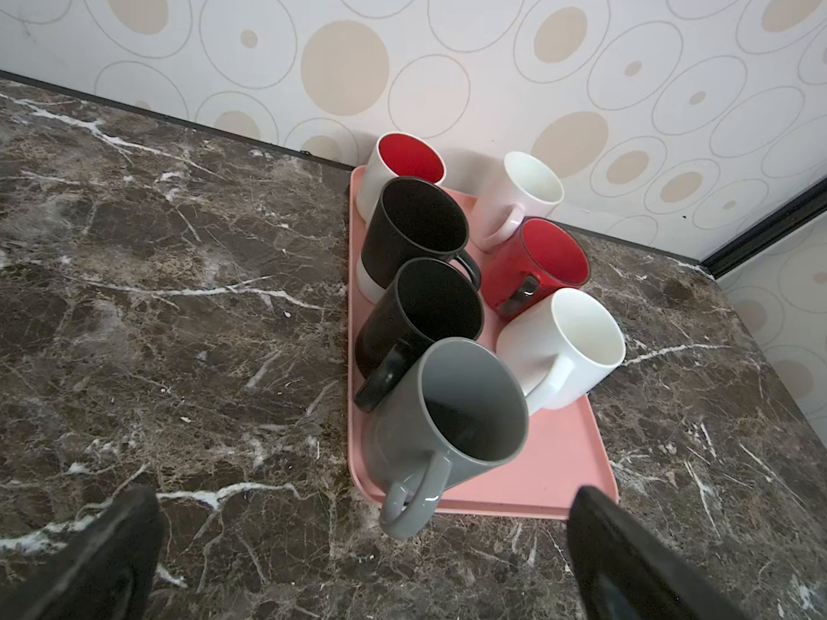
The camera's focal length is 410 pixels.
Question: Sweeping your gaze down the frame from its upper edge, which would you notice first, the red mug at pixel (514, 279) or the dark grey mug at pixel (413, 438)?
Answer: the red mug

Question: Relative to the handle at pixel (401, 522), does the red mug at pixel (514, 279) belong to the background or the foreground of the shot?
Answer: the background

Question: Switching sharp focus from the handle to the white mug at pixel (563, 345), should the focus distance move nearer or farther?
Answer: farther

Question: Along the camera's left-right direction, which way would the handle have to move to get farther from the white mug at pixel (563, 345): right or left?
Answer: left

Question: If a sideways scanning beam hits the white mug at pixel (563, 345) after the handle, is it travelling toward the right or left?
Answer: right

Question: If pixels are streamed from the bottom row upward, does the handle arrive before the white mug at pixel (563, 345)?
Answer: yes

